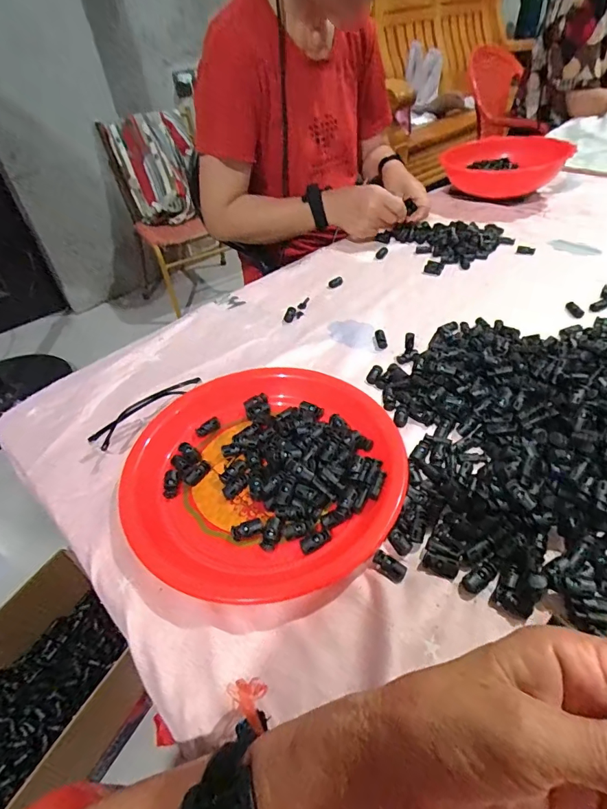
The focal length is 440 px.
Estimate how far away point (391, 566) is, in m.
0.34
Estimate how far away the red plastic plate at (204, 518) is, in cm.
42.8
